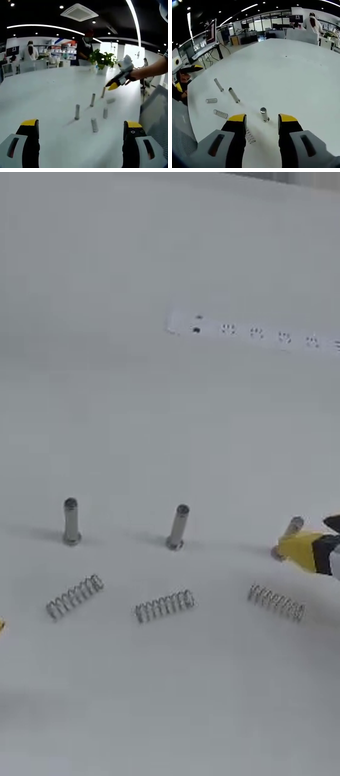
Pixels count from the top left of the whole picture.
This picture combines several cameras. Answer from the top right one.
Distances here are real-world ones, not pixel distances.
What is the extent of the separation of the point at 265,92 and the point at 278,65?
0.172 m

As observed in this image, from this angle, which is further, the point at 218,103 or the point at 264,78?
the point at 264,78

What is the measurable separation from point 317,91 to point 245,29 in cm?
580.0

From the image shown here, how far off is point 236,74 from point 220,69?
17.2 cm

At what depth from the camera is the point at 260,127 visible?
155 millimetres

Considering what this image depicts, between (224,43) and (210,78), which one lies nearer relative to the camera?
(210,78)

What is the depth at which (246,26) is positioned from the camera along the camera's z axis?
4073mm

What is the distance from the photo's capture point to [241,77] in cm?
32.0

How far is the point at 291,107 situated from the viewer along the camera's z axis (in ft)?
0.573

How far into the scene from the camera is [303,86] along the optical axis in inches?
8.51

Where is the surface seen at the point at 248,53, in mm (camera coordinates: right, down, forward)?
(-58, -236, 545)

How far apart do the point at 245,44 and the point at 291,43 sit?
4661 mm

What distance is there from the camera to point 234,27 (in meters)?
4.158

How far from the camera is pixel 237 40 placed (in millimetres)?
4451

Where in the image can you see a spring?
(248,136)

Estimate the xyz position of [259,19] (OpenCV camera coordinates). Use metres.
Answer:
(0.137, -4.643, 3.821)

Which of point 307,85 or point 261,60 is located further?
point 261,60

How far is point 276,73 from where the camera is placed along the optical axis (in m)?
0.295
